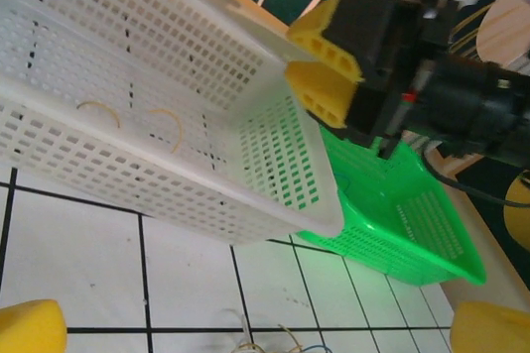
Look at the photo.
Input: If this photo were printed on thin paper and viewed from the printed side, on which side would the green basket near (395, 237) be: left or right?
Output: right
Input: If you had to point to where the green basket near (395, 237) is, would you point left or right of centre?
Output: right
